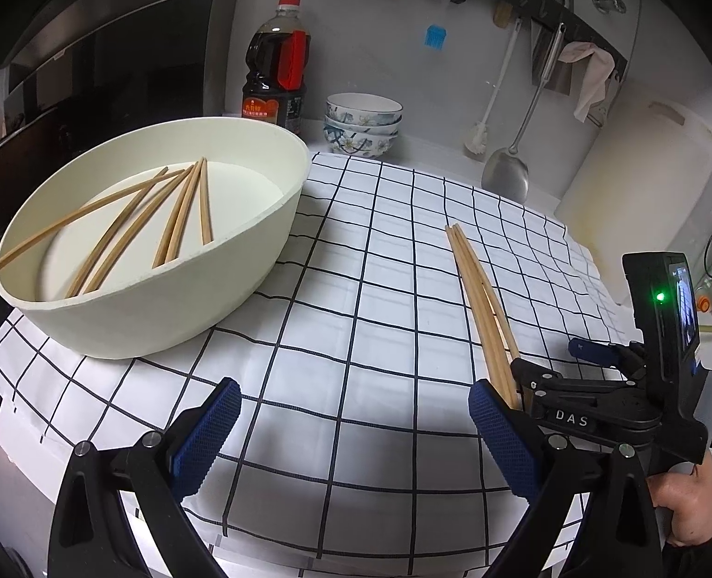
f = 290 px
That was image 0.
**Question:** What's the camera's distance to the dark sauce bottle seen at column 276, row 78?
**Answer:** 0.317 m

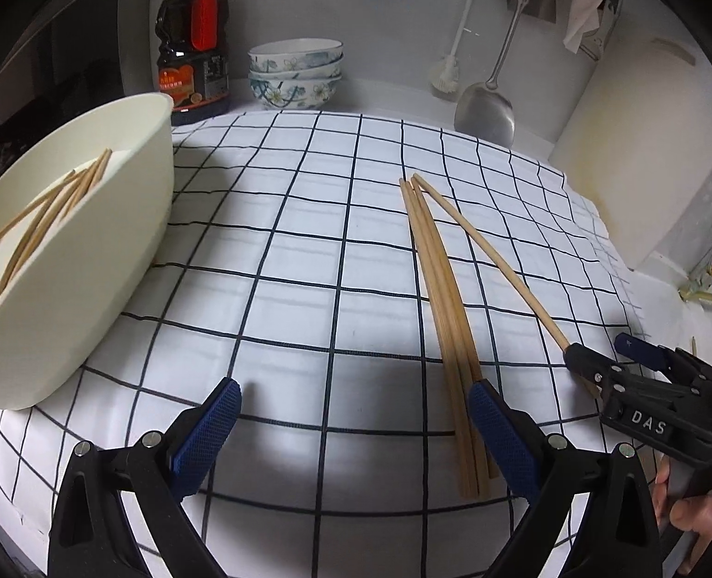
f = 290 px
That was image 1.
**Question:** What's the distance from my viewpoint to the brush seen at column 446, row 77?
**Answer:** 0.318 m

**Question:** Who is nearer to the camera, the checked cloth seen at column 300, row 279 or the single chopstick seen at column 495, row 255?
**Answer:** The checked cloth

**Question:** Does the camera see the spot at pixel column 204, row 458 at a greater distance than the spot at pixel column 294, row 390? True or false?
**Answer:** False

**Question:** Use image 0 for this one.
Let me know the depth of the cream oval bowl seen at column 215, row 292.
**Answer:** 0.139 m

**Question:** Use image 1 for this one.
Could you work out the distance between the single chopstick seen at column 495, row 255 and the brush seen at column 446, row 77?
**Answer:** 0.312 m

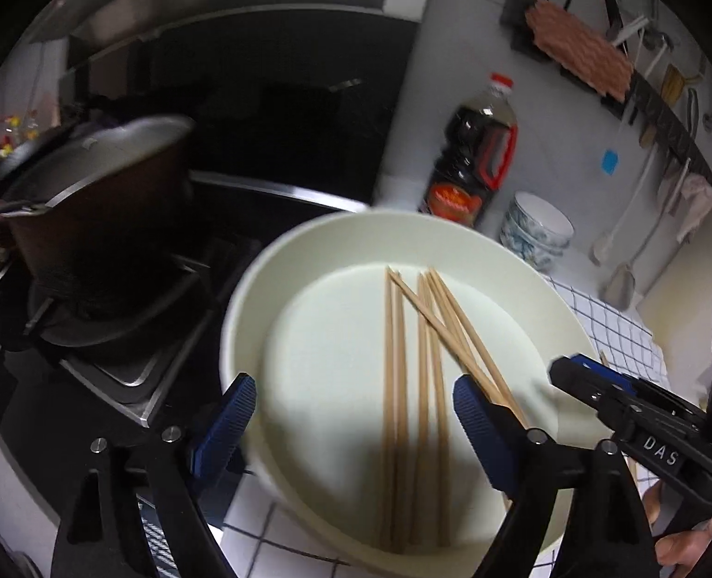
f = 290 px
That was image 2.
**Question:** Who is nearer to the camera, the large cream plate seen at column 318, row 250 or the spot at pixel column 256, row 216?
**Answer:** The large cream plate seen at column 318, row 250

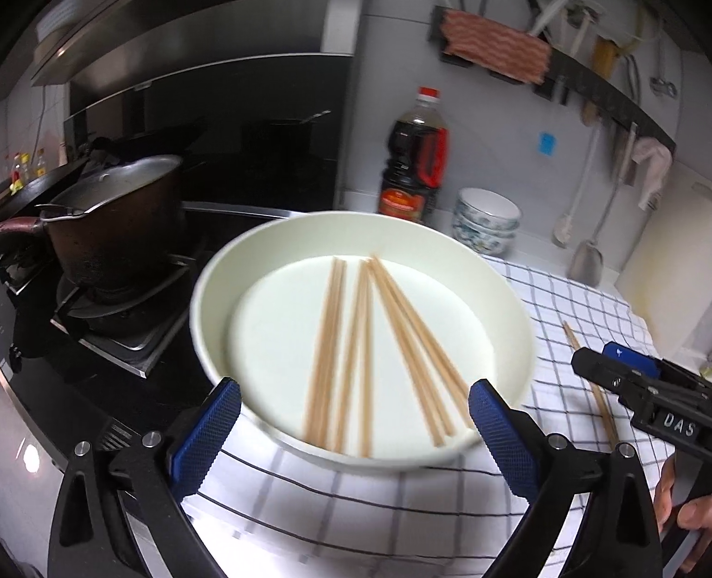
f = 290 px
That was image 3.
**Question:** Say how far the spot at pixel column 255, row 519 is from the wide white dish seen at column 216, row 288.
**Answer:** 0.188 m

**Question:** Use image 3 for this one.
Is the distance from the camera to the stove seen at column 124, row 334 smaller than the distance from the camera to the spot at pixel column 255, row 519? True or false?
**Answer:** False

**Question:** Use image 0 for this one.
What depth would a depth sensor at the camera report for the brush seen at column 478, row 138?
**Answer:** 0.431 m

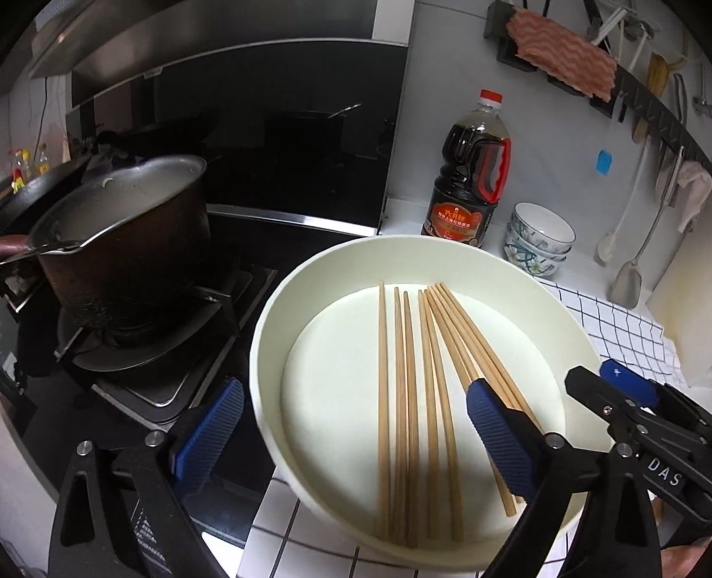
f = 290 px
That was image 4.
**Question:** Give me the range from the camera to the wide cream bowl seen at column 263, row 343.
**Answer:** 0.172 m

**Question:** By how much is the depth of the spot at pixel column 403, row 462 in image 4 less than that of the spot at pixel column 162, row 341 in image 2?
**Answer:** 0.028 m

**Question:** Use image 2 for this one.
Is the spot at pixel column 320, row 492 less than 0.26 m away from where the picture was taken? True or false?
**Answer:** True

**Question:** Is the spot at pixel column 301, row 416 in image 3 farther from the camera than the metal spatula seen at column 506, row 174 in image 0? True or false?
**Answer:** False

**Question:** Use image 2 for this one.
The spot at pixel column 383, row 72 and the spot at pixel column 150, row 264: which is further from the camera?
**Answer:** The spot at pixel column 383, row 72

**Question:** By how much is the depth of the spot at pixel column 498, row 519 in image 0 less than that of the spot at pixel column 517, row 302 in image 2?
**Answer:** 0.152 m

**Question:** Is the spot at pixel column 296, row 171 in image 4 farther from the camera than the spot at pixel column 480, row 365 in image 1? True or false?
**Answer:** True

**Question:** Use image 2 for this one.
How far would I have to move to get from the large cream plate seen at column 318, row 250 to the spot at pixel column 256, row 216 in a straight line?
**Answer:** 0.179 m

